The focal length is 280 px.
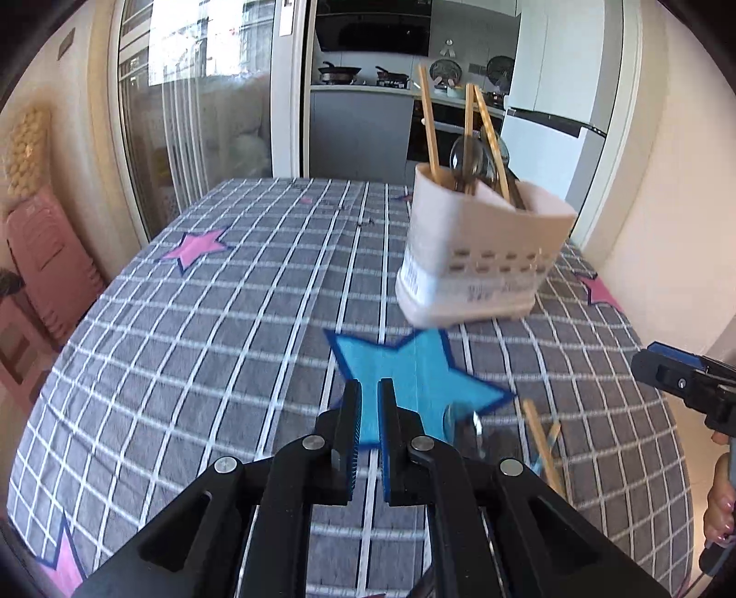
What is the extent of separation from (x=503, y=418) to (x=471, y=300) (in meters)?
0.110

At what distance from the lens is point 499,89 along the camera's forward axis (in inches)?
61.30

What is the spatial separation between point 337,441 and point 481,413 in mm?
164

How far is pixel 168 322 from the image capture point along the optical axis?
9.47 inches

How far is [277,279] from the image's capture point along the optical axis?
0.981 ft

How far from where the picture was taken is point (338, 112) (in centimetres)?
157.2

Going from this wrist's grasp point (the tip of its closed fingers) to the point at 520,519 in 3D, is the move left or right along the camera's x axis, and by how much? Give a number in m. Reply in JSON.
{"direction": "right", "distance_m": 0.034}

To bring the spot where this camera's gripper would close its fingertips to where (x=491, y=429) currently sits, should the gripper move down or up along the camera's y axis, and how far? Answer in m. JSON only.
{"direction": "down", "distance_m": 0.054}

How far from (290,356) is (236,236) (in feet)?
0.764

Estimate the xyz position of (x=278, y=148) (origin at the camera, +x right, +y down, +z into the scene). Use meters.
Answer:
(-0.200, -0.361, 0.518)

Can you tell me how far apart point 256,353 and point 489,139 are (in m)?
0.301

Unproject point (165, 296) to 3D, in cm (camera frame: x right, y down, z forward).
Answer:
(-23.9, -2.1, 26.6)

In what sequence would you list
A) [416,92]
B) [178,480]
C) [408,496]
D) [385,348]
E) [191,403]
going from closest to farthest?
[408,496]
[178,480]
[191,403]
[385,348]
[416,92]

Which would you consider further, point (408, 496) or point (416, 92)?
point (416, 92)

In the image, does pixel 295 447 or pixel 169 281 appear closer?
pixel 295 447

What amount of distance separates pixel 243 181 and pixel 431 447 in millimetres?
642

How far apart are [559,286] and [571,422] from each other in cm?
21.8

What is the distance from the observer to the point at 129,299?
0.258 m

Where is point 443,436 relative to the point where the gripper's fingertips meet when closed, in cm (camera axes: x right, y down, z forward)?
(5.2, 5.4, 5.8)

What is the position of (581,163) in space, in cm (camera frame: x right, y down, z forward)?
(48.6, -35.0, 45.1)

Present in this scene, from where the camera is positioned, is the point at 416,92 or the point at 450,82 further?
the point at 450,82

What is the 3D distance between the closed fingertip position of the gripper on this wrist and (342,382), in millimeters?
91

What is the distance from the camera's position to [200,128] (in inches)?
20.62

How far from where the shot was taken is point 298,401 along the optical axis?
0.659 ft

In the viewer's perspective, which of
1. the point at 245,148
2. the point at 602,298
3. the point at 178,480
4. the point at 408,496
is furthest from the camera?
the point at 245,148

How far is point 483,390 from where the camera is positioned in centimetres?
21.9

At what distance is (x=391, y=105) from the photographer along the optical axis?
4.875ft
